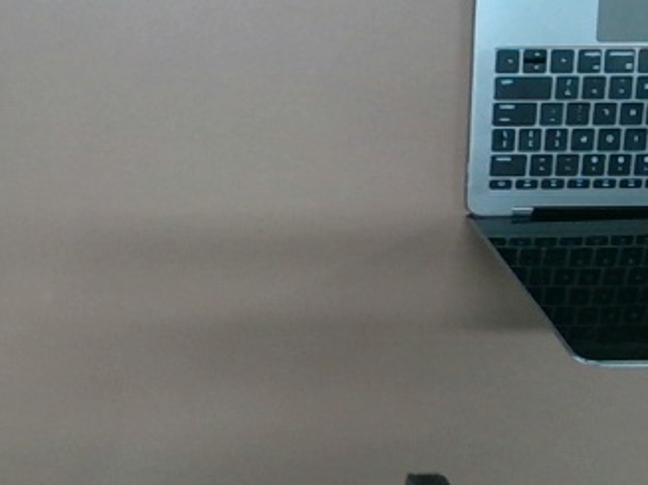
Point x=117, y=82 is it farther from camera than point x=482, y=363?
No.
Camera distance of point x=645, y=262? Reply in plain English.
The depth of point x=645, y=262 is 51.7 cm.
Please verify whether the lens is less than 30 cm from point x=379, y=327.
No.
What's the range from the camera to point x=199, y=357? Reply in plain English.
The estimated depth of point x=199, y=357 from the camera is 58.7 cm.
